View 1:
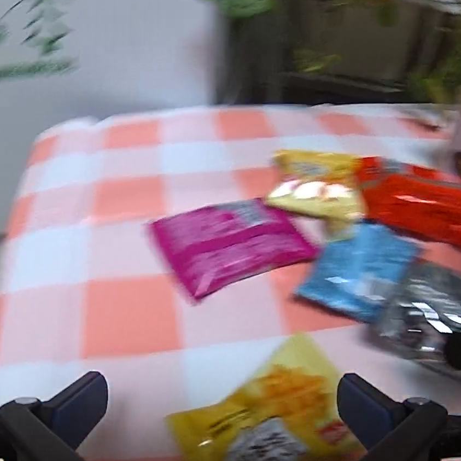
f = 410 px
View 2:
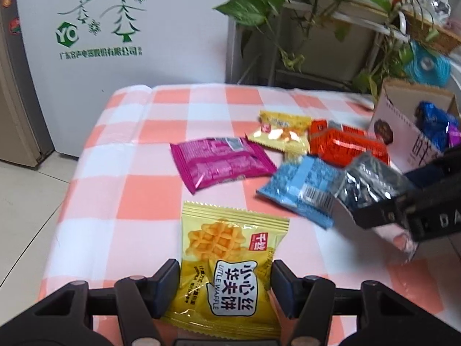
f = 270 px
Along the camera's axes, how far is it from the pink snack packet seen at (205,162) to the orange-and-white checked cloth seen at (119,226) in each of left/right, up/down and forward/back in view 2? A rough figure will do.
Left: 7 cm, down: 6 cm and back: 4 cm
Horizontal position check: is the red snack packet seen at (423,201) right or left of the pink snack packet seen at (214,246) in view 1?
Right
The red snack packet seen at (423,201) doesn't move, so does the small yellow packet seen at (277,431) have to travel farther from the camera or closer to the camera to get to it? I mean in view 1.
Farther
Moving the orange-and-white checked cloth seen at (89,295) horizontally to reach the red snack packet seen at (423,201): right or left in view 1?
Right
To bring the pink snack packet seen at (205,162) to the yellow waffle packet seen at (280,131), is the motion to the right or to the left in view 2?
Right
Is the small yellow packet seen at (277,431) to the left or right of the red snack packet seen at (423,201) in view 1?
Left
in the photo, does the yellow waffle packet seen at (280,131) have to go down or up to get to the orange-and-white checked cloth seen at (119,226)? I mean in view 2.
Down
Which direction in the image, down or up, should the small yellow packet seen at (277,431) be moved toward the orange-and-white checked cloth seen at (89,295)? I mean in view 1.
Up
